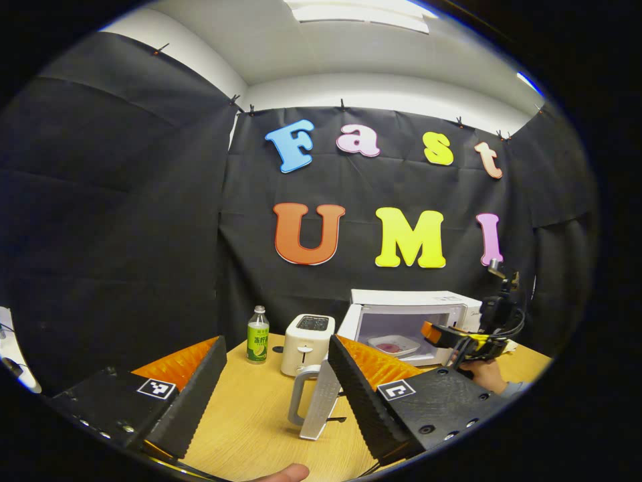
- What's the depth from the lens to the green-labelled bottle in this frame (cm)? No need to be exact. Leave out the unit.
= 51
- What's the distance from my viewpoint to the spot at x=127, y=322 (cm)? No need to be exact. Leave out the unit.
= 47
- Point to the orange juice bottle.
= no orange juice bottle visible
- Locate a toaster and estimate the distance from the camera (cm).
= x=307, y=343, 46cm
